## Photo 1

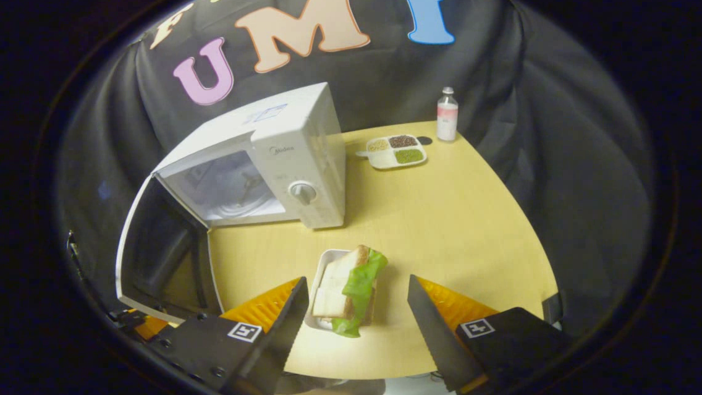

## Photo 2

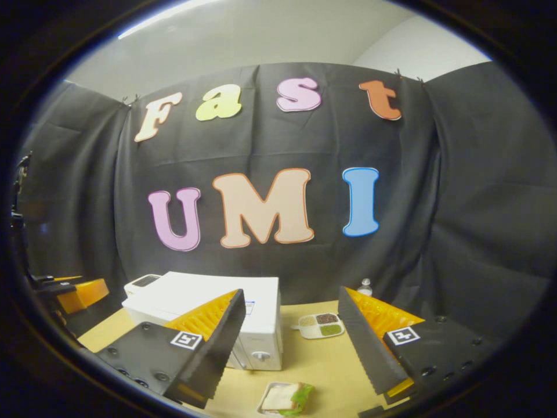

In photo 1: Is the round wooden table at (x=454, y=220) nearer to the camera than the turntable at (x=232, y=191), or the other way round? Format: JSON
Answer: {"estimate": "round wooden table"}
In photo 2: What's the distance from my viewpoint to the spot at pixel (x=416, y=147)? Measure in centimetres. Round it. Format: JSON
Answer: {"estimate_cm": 64}
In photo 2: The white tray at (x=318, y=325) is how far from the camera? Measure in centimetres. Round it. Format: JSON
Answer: {"estimate_cm": 56}
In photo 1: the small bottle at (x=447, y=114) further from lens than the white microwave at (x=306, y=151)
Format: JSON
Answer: {"estimate": true}
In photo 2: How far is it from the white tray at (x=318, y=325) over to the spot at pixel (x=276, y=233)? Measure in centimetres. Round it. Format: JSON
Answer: {"estimate_cm": 44}
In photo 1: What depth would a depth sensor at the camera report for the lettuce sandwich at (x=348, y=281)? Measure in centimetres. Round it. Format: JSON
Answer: {"estimate_cm": 19}
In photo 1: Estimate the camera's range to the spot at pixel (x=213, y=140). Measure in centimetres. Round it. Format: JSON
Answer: {"estimate_cm": 29}
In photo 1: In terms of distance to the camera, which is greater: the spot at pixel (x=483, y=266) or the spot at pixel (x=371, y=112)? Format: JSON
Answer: {"estimate": "spot at pixel (x=371, y=112)"}
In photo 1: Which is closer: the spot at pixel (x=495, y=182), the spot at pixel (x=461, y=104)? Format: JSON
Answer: {"estimate": "spot at pixel (x=495, y=182)"}
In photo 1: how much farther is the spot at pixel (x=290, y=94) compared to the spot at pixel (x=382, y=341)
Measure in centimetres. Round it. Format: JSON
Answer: {"estimate_cm": 15}
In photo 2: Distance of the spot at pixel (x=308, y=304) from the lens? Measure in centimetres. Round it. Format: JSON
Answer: {"estimate_cm": 73}
